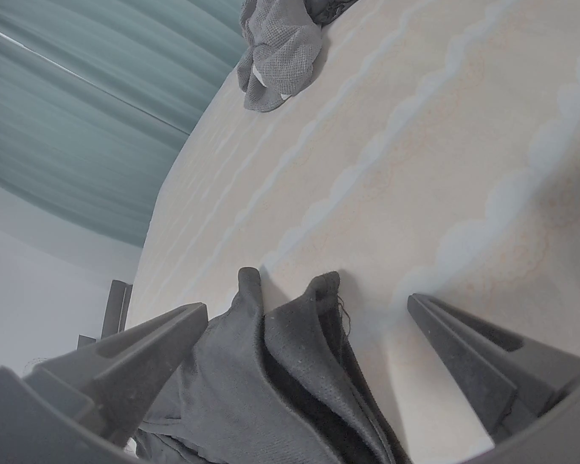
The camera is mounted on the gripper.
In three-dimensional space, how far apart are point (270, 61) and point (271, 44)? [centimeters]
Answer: Around 2.2 centimeters.
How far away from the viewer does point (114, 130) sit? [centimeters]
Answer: Around 131.1 centimeters.
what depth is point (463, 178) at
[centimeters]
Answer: Around 8.0 centimeters.
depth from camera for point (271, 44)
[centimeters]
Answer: Around 19.8 centimeters.
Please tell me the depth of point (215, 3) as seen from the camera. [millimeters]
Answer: Around 826 millimeters.
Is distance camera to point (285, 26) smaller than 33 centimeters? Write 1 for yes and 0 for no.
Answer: 1
